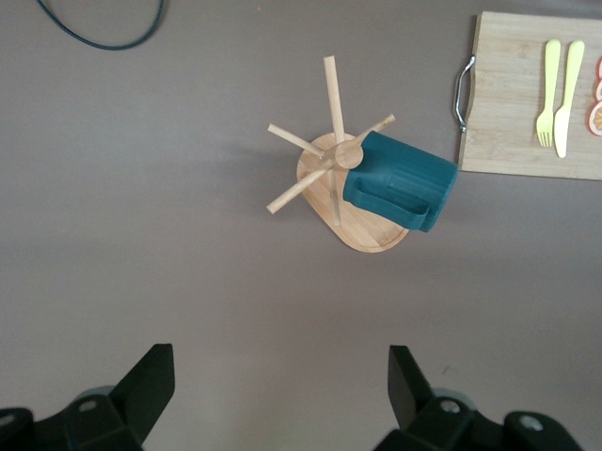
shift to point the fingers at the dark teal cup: right: 0.101 m / up: 0.090 m
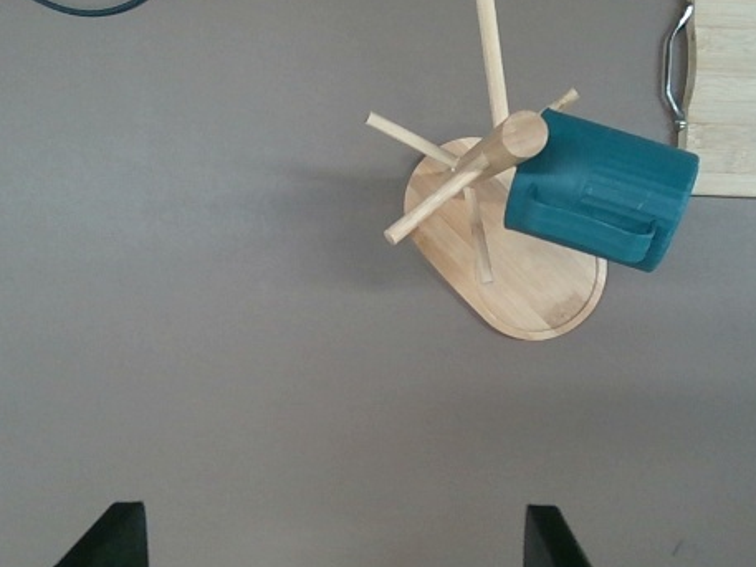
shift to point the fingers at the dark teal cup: right: 0.139 m / up: 0.105 m
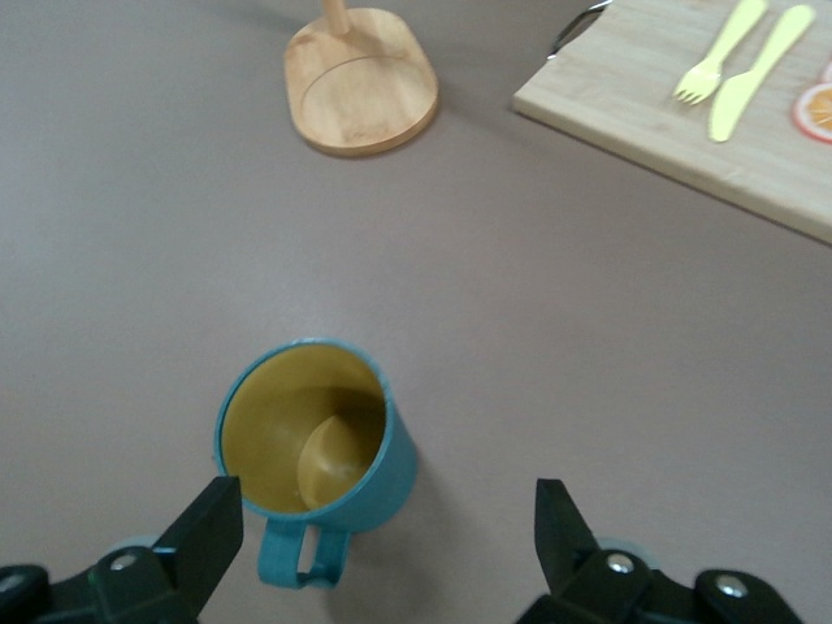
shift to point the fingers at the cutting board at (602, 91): right: 0.161 m / up: 0.227 m
